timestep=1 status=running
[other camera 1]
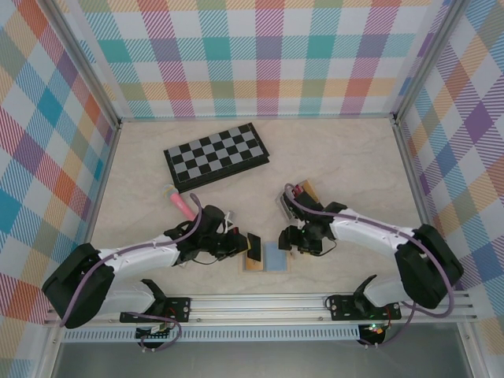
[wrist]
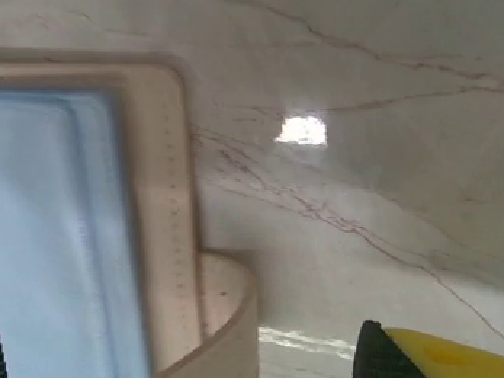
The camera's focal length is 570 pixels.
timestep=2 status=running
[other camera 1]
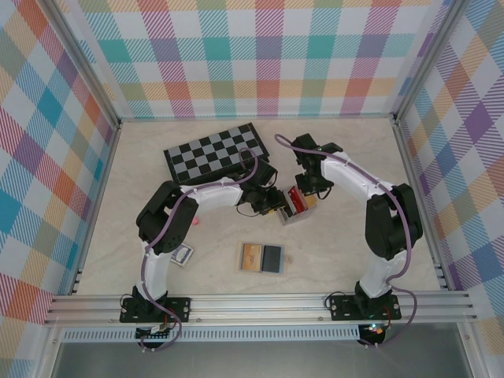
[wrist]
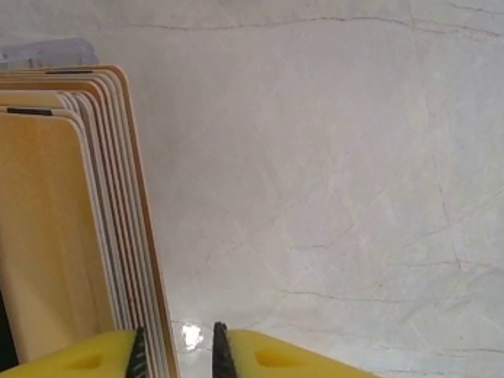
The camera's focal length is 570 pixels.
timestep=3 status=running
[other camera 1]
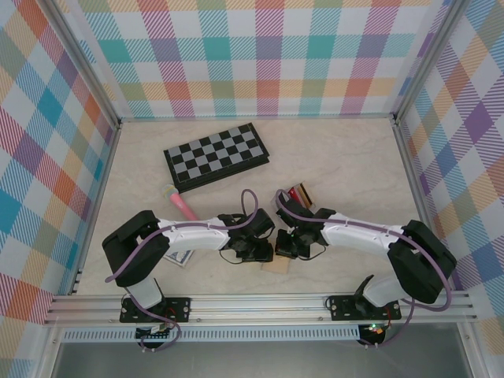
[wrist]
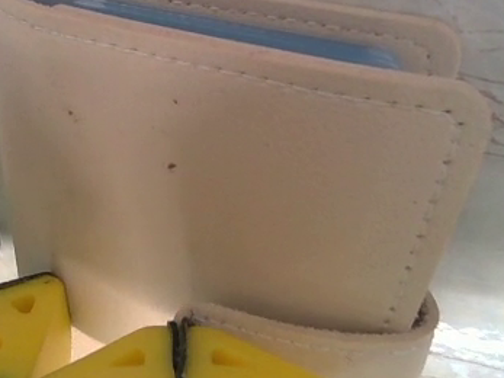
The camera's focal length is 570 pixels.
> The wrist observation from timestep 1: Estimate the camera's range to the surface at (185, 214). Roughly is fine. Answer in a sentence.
Looking through the camera, the surface at (185, 214) is about 0.12 m away.
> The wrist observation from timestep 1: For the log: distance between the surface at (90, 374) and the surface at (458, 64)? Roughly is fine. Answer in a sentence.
The 3D distance between the surface at (90, 374) and the surface at (458, 64) comes to 0.11 m.
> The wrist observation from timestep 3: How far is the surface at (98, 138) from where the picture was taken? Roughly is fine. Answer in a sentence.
Seen from the camera, the surface at (98, 138) lies at a depth of 0.09 m.
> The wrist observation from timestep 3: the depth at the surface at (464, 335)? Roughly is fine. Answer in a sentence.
From the lens, the surface at (464, 335) is about 0.11 m away.
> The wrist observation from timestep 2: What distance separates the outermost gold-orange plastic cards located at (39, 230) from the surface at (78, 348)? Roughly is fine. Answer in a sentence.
Going straight from the outermost gold-orange plastic cards located at (39, 230) to the surface at (78, 348) covers 0.03 m.
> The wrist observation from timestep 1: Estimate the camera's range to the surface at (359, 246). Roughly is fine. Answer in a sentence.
The distance from the camera to the surface at (359, 246) is 0.11 m.
